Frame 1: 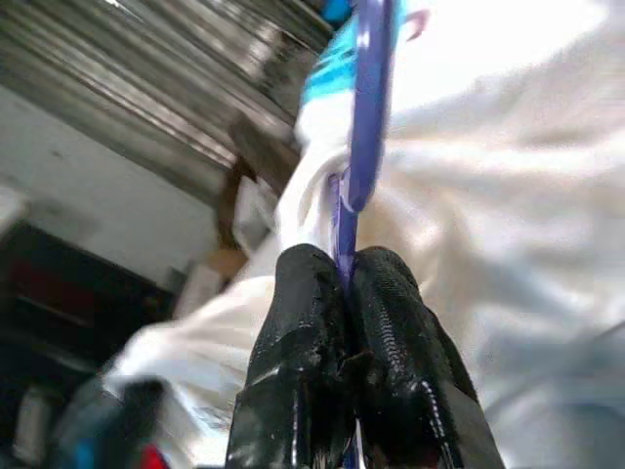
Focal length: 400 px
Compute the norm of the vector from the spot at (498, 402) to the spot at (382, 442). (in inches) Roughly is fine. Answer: 7 inches.
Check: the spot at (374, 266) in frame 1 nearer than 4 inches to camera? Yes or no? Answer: Yes.
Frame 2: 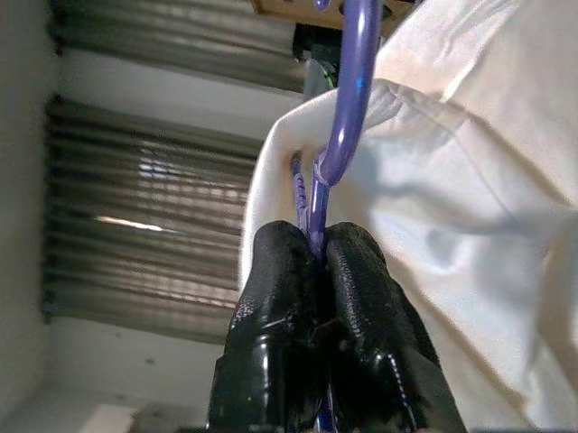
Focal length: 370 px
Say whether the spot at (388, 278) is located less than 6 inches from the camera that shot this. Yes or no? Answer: Yes.
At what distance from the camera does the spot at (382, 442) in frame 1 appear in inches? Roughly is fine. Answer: 2 inches.
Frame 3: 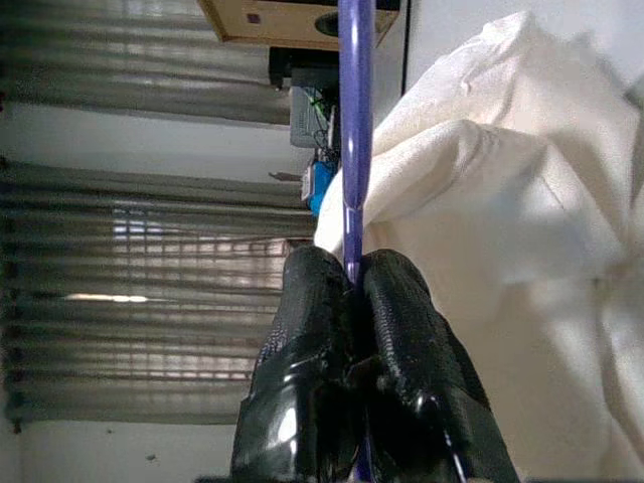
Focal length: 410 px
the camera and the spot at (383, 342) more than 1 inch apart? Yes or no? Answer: Yes.
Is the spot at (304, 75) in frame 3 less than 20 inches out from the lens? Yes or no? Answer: No.
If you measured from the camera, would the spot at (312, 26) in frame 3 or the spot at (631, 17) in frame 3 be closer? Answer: The spot at (631, 17) in frame 3.
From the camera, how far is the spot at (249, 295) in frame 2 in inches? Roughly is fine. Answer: 3 inches.
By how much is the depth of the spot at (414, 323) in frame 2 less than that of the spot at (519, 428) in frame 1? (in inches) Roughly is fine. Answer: 6 inches.
